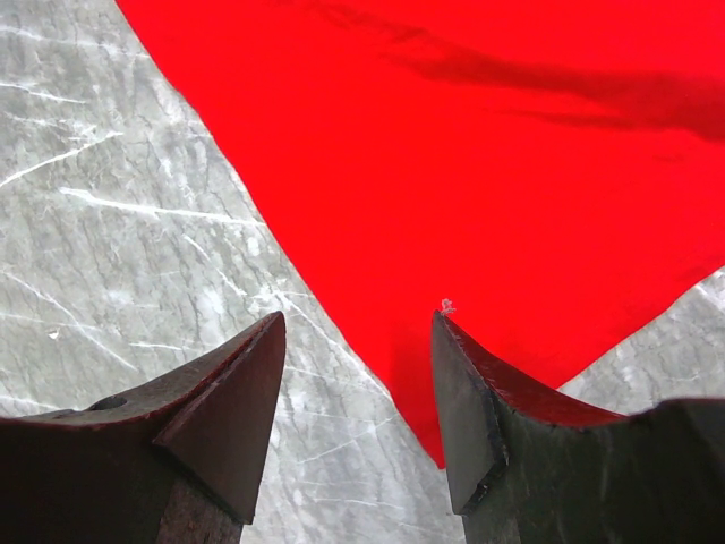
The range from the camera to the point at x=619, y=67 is 20.0 cm.
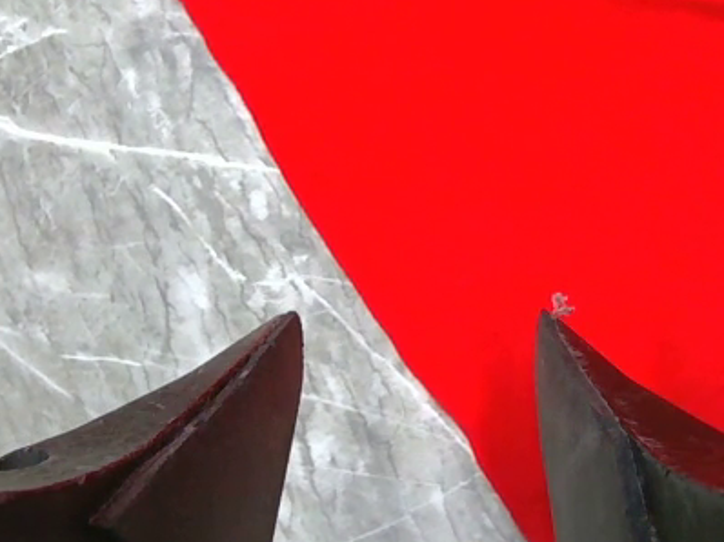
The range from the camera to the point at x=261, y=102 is 24.4 cm.
